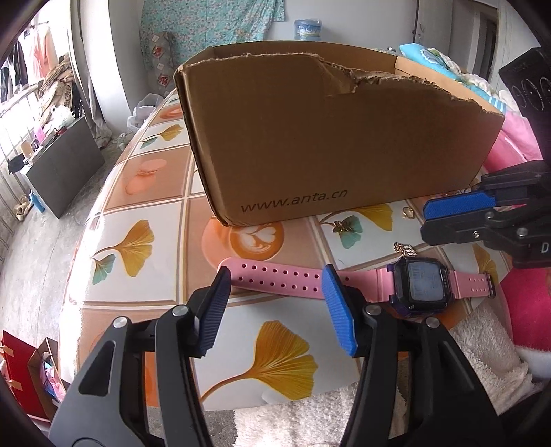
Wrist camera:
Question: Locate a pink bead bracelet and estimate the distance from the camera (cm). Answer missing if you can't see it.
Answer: missing

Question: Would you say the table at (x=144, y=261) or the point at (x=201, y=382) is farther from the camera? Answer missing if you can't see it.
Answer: the table at (x=144, y=261)

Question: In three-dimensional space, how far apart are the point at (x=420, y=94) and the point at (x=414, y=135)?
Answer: 3.2cm

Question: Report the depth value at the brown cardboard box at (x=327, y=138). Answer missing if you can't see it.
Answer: 10.6cm

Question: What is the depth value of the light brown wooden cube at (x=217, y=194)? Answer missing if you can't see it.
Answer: missing

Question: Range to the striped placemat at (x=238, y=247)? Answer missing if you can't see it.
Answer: missing

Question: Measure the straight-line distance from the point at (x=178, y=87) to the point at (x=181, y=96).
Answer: 0.5cm

